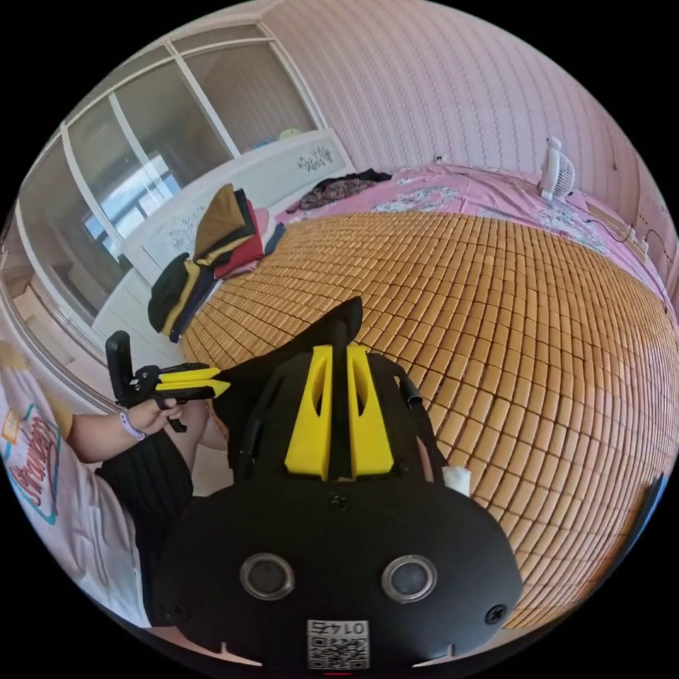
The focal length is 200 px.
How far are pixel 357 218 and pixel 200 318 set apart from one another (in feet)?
2.415

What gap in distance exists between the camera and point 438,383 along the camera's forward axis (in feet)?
0.788

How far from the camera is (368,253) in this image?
1.608 ft

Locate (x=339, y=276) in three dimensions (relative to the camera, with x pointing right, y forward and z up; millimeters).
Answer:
(0, 469, 171)

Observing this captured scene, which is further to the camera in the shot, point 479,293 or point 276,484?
point 479,293

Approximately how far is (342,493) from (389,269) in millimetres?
445

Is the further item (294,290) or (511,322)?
(294,290)

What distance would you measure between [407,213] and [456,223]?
0.665 ft

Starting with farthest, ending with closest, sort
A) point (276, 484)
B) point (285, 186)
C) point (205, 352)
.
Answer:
point (285, 186)
point (205, 352)
point (276, 484)

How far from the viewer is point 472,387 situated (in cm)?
21.9

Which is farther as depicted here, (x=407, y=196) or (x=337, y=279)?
(x=407, y=196)

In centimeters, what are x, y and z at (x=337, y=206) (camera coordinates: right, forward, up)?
(-1.5, 87.8, 71.4)

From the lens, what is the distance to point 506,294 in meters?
0.270

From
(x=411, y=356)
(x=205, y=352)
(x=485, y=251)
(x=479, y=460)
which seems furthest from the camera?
(x=205, y=352)

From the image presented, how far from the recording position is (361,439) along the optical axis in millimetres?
65

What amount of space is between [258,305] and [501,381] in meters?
0.567

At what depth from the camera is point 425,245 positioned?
0.426 meters

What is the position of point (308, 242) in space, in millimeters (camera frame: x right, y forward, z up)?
(-115, 669, 378)

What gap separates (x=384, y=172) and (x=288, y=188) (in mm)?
727

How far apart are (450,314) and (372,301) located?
0.150 metres

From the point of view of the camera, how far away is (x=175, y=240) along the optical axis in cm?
78.5

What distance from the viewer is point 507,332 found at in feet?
0.774

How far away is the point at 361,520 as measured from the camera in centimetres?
3.9
